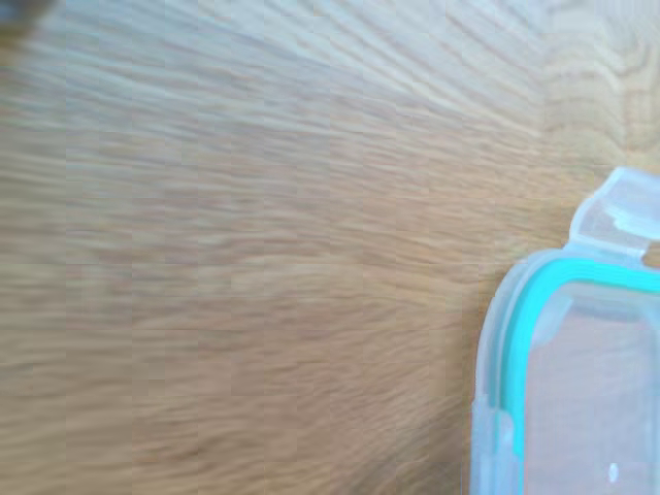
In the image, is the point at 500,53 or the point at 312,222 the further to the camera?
the point at 500,53

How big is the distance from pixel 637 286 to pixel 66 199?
180mm

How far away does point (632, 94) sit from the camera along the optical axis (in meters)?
0.225

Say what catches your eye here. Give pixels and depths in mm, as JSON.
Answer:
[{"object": "lid", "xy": [579, 403], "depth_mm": 195}]

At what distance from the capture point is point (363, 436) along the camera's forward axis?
0.450 ft

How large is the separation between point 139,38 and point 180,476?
7.6 cm

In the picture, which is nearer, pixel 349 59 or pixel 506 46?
pixel 349 59

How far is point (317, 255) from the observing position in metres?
0.129

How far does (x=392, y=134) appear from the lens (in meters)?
0.144

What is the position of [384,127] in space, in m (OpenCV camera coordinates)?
(0.010, -0.029, 0.142)

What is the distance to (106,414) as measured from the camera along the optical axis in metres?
0.101

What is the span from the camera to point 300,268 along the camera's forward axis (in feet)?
0.414

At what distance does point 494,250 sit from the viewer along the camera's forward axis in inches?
6.65

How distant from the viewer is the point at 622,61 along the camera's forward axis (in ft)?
0.721

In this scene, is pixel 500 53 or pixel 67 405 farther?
pixel 500 53

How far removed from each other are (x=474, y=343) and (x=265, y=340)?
6.6cm

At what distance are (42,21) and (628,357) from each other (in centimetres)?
20.3

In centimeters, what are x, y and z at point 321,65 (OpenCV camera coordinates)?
(-0.4, -3.9, 13.0)
